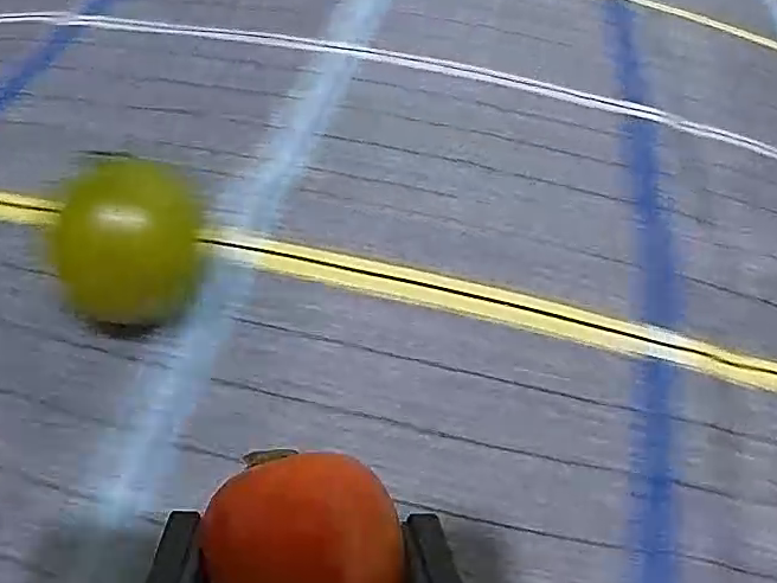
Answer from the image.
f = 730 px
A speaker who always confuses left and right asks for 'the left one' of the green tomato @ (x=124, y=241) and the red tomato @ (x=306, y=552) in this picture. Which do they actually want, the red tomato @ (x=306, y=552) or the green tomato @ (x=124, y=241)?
the red tomato
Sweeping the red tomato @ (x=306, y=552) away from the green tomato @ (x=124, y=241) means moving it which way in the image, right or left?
right
